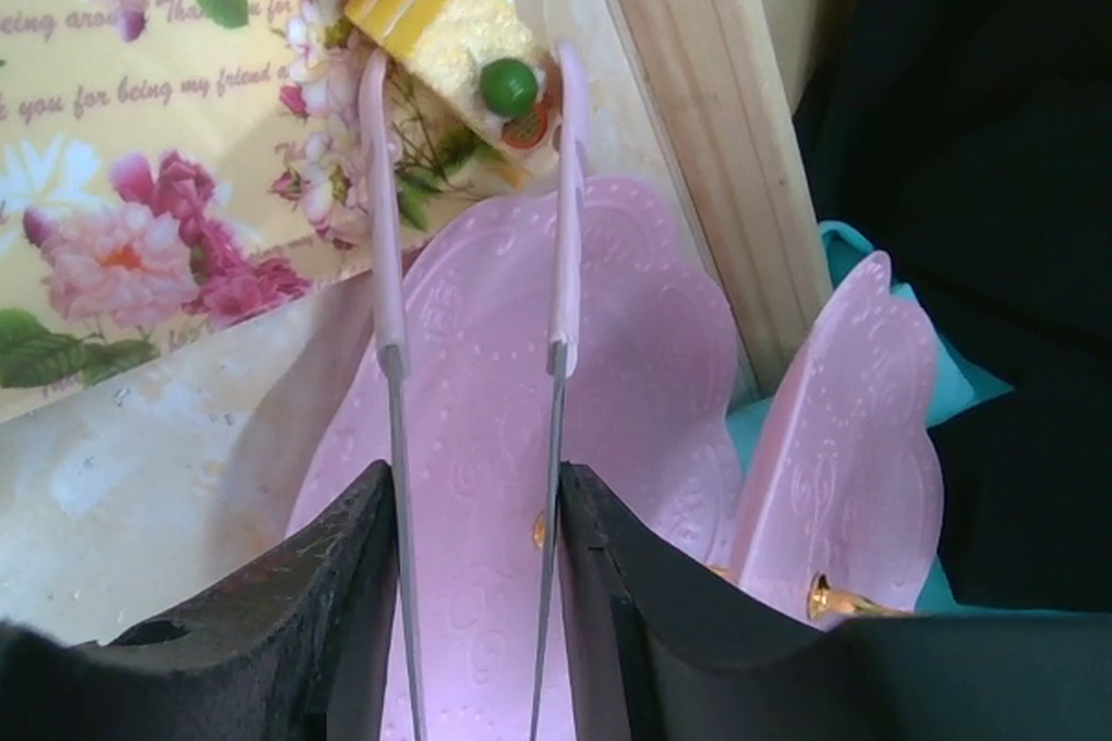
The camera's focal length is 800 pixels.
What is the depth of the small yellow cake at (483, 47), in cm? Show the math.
True span ≈ 2.8 cm
Edges: (439, 97), (513, 13)
Apparent span = sqrt((513 - 439)^2 + (97 - 13)^2) = 112 px
Depth = focal length * true span / apparent span = 800 * 2.8 / 112 = 20.0 cm
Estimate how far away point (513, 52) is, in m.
0.20
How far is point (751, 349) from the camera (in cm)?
41.4
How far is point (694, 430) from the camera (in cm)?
37.4
